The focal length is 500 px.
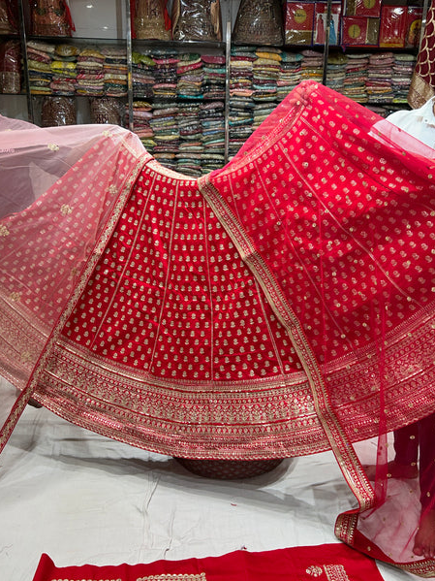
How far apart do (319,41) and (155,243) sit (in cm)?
318

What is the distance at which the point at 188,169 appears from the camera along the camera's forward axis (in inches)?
171

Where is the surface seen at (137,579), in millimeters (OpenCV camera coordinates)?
(-220, 788, 1403)

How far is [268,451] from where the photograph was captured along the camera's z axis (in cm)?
161

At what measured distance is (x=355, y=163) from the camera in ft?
4.70

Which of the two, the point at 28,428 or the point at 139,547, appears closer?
the point at 139,547

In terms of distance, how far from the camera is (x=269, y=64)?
412cm

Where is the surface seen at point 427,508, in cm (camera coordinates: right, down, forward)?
(60, 62, 145)

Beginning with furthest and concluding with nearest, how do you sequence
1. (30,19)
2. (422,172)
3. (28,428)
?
1. (30,19)
2. (28,428)
3. (422,172)

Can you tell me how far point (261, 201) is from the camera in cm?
155

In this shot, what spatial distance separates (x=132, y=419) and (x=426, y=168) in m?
1.18

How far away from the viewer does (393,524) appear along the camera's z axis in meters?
1.53

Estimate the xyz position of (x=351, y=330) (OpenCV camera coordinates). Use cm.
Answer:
(39, 12, 149)

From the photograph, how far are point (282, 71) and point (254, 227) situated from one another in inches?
124

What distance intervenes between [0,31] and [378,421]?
378 centimetres

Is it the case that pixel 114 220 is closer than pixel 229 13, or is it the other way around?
pixel 114 220

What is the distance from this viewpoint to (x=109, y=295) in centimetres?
167

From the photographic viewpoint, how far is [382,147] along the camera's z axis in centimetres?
137

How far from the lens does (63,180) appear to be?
1670 mm

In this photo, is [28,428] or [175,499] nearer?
[175,499]

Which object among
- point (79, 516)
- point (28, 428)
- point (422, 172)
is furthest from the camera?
point (28, 428)

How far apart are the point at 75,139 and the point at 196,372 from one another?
2.89ft

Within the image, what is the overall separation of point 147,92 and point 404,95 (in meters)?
2.22
